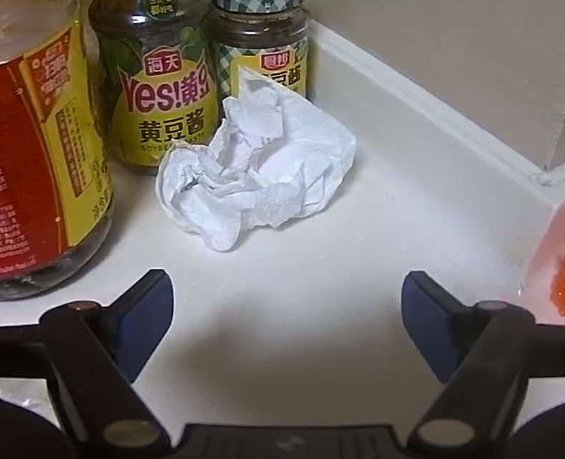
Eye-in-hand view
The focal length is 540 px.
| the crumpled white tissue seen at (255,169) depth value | 275mm |
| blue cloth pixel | no blue cloth visible |
